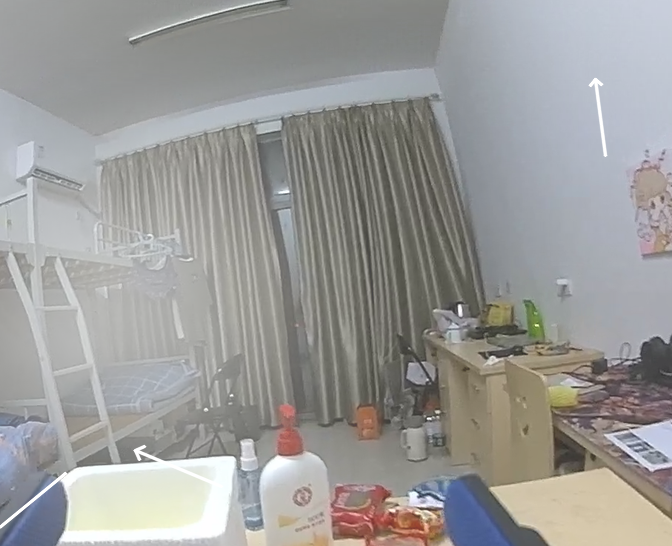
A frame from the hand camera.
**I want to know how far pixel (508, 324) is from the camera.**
Depth: 2.80 m.

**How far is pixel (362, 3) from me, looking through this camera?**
Maybe 2.93 m.

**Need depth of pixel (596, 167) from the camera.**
1.56 m.

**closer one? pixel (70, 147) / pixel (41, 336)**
Pixel (41, 336) is the nearer one.

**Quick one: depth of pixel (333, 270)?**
About 3.77 m from the camera.

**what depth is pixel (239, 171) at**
Close to 3.95 m.

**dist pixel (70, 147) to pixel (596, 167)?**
approx 4.17 m

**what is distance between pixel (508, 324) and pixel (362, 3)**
Looks like 2.45 m.

